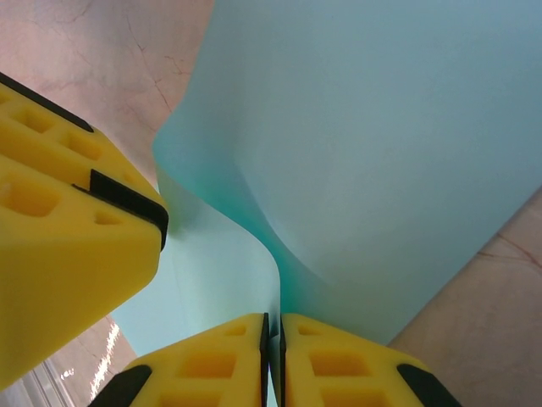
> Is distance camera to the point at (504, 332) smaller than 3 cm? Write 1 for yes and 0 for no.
0
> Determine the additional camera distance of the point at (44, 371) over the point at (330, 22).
17.1 cm
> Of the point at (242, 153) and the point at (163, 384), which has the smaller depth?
the point at (163, 384)
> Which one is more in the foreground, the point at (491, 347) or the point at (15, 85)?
the point at (491, 347)
